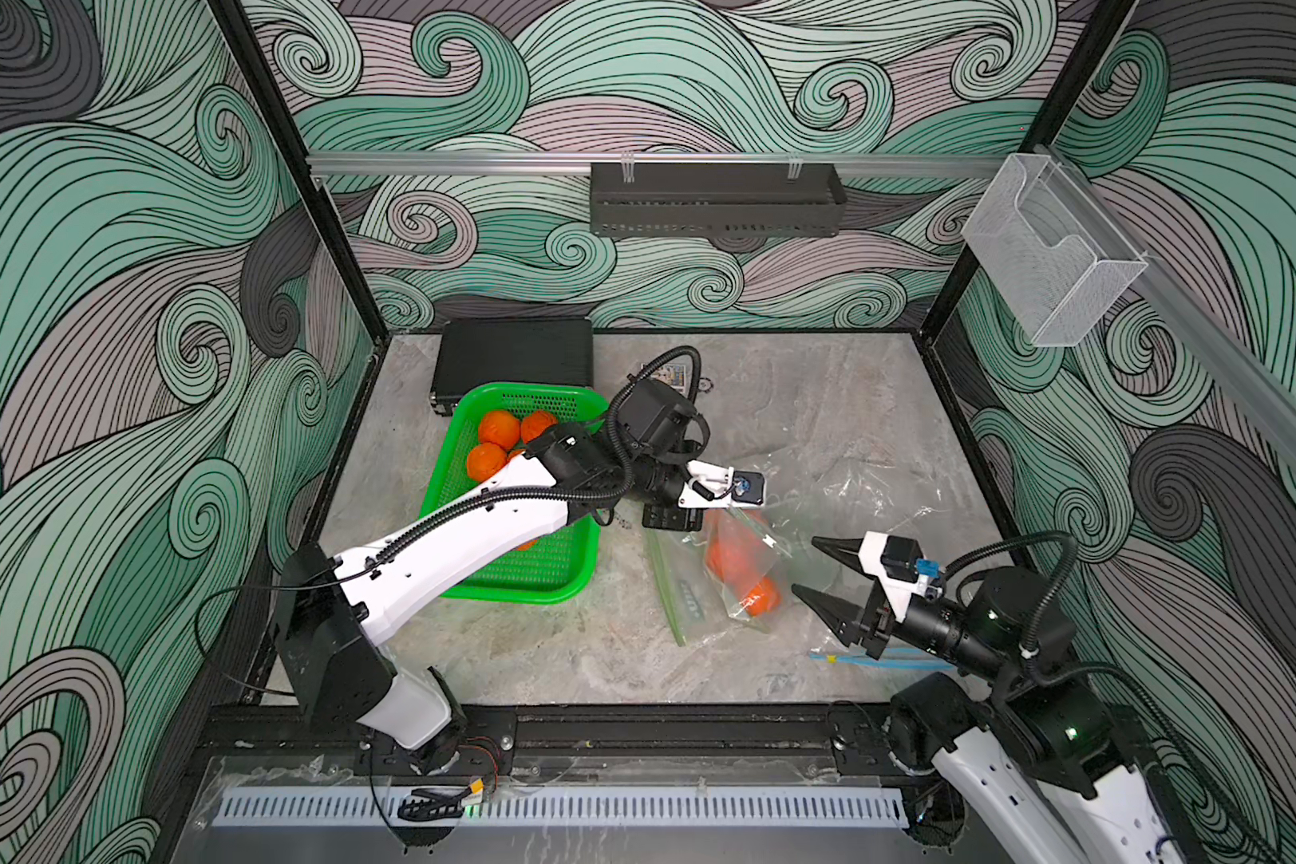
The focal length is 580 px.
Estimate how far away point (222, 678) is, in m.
0.80
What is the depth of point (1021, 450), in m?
1.00
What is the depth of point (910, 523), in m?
0.95
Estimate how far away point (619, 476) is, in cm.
52.2
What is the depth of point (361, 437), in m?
1.07
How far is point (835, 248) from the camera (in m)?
1.12
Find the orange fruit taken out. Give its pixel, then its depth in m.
(501, 430), 0.979 m
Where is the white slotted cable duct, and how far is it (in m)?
(241, 810), 0.704 m
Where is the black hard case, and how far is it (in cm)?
(470, 354), 112.2 cm
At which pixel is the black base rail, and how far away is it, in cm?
(719, 739), 76.1 cm
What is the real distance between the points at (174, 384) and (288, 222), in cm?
36.2
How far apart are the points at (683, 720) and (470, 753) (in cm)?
27.9
